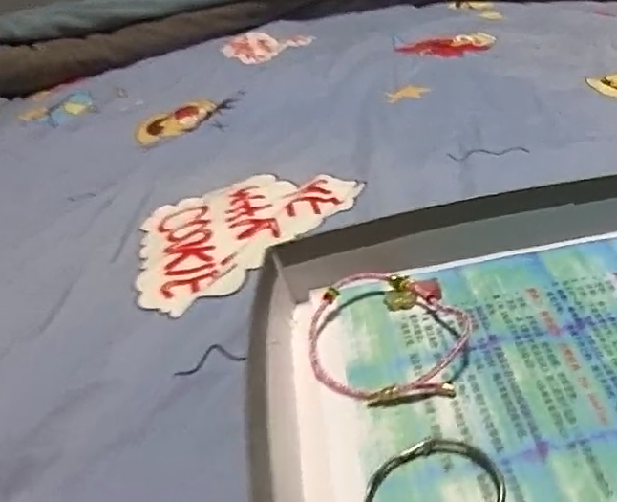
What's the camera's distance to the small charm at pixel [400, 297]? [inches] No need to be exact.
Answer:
11 in
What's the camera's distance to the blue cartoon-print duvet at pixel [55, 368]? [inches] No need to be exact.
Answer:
12 in
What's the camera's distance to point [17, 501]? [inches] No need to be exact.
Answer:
9 in
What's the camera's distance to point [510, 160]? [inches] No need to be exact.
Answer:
16 in
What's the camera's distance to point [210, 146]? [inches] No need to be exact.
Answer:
21 in
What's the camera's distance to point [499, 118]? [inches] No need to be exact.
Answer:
19 in
